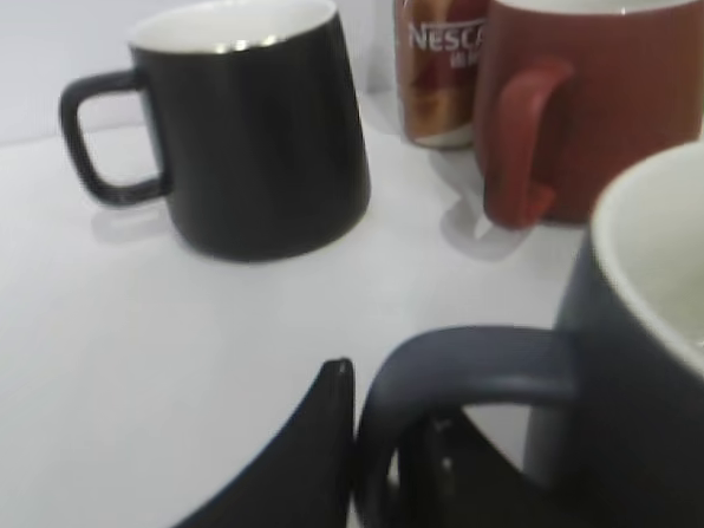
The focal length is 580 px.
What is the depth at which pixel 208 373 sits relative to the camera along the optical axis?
0.184 metres

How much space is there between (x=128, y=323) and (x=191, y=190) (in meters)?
0.054

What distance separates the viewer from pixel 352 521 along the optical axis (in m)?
0.137

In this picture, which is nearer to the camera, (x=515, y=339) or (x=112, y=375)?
(x=515, y=339)

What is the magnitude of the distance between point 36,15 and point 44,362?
0.238 metres

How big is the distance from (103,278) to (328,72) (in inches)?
4.75

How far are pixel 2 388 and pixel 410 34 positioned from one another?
22.5cm

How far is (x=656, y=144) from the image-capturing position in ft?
0.685

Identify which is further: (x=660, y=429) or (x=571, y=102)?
(x=571, y=102)

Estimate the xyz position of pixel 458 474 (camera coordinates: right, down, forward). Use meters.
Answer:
(0.014, 0.028, 0.078)

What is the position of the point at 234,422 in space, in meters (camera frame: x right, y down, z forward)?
(-0.033, 0.045, 0.167)

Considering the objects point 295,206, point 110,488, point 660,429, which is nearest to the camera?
point 660,429

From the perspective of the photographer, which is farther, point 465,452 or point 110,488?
point 110,488

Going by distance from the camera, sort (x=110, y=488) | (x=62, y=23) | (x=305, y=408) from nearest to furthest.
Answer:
(x=305, y=408) < (x=110, y=488) < (x=62, y=23)

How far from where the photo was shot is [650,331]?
7.0cm

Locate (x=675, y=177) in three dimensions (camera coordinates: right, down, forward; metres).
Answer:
(0.060, -0.016, 0.107)

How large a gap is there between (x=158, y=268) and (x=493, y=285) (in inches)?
5.20

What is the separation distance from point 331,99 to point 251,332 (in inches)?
3.57

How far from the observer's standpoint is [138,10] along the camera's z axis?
0.343m

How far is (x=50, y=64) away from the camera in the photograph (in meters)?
0.352

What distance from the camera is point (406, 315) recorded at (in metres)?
0.198

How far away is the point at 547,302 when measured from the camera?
19.6 centimetres

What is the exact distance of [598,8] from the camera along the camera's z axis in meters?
0.241
